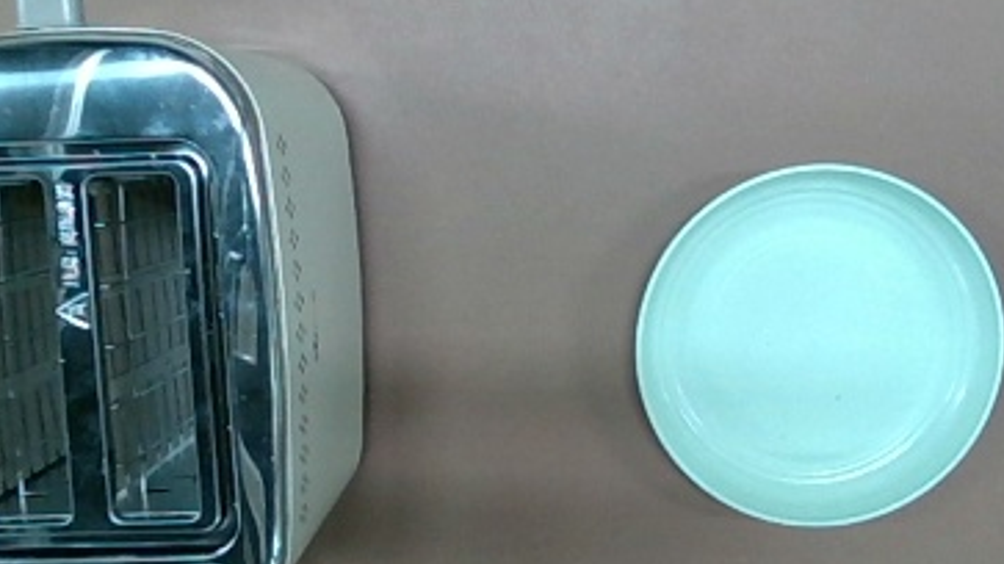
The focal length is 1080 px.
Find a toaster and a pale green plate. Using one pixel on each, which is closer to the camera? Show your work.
Toaster: at (125, 291), depth: about 44.8 cm
Pale green plate: at (820, 335), depth: about 59.5 cm
Depths: 44.8 < 59.5
Answer: toaster
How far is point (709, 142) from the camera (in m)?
0.589
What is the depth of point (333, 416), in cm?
51.8
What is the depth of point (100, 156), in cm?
40.9
